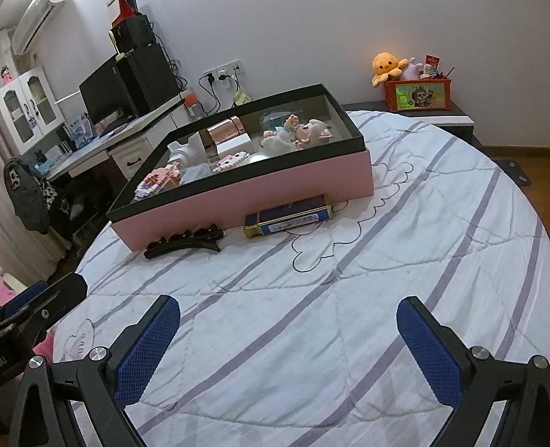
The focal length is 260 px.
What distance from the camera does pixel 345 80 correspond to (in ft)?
3.959

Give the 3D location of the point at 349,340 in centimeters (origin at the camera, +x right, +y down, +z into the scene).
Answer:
(4.3, 6.9, 13.8)

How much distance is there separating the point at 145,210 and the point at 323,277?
0.613 ft

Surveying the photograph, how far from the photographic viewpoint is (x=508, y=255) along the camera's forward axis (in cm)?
13.0

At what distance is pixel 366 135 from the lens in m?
0.307

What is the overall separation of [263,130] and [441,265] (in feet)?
1.121

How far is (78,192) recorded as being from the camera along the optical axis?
60.49 inches

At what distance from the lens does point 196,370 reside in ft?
0.490

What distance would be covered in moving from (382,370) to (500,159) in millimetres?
1776

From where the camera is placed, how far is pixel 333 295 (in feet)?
0.544

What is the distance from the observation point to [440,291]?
137 mm

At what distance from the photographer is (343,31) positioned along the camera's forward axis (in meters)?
1.023

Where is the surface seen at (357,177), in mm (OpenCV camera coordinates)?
(72, -40, 217)

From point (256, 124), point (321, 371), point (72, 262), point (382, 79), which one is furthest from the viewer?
point (72, 262)

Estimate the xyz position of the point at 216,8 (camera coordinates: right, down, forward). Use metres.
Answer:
(-0.333, -1.168, 1.028)

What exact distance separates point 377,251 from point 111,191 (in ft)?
6.886

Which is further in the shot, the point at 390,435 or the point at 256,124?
the point at 256,124

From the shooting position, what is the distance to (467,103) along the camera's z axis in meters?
1.068

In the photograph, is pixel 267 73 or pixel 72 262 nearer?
pixel 267 73

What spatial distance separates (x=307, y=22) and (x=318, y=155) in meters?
1.276

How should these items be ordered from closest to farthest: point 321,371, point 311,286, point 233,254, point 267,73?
point 321,371 → point 311,286 → point 233,254 → point 267,73

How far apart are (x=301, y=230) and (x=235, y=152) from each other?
0.177m
